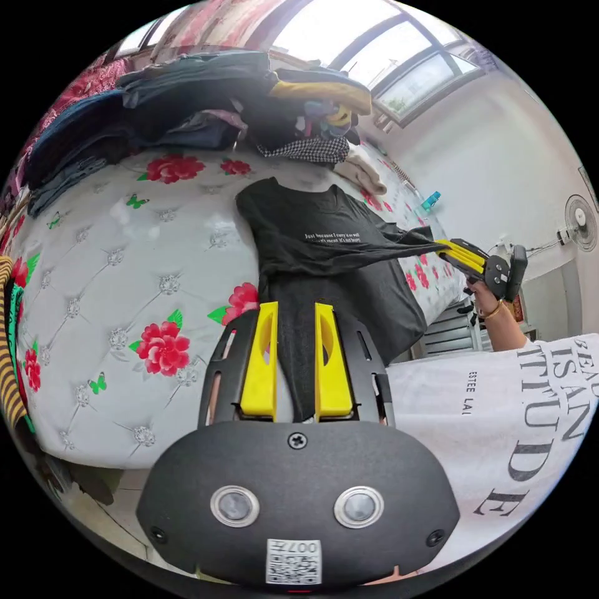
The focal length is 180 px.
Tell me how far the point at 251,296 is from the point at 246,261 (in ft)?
0.311

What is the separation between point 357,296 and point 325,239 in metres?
0.228

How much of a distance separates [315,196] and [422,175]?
264.0 cm

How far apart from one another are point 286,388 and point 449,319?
2.794 m

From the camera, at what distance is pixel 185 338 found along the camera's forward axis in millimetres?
317

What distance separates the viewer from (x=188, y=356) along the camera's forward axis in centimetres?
31.0

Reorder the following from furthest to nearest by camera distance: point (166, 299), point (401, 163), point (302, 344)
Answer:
point (401, 163)
point (302, 344)
point (166, 299)

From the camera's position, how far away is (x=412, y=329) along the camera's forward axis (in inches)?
27.91

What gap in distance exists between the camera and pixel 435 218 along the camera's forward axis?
2.000 meters

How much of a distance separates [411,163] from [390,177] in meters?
0.975

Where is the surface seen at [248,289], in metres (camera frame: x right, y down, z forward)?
(-0.131, -0.037, 0.419)

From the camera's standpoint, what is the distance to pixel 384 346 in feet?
1.926

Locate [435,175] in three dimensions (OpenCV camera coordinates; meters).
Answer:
(1.976, -1.912, 1.704)

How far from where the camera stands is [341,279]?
56.1cm

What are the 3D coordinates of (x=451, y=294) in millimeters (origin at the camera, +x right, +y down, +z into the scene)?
(1503, -101, 1380)

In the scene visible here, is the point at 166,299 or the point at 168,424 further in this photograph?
the point at 166,299

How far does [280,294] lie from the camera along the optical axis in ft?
1.472

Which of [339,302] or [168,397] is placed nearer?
[168,397]

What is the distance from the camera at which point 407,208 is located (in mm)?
1447

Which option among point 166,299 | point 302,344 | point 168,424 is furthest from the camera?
point 302,344

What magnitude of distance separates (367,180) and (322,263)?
861mm

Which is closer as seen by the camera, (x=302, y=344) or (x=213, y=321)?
(x=213, y=321)

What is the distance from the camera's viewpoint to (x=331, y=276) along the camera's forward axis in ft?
1.793
